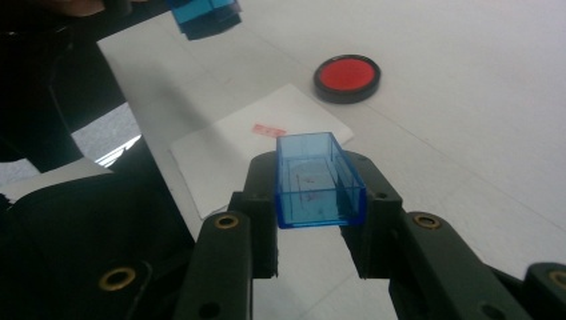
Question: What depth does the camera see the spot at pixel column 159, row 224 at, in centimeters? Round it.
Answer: 25 cm

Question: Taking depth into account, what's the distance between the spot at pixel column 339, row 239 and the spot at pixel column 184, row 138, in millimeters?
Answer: 190 mm

